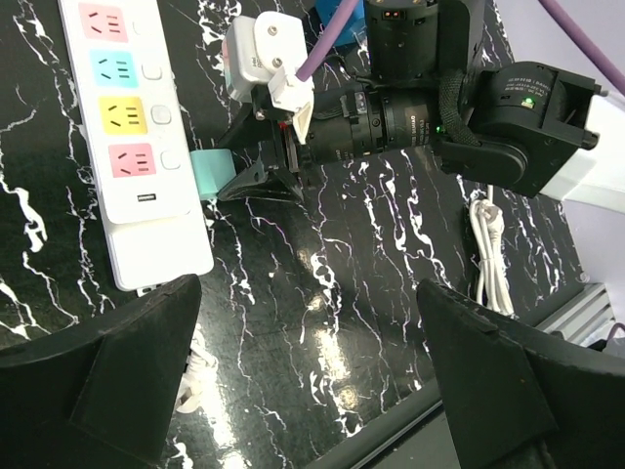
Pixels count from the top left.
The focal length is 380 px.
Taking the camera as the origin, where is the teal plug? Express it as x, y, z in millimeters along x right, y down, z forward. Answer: (-94, -67, 356)
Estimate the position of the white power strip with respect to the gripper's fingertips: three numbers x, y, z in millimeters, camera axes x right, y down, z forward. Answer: (-135, -43, 169)
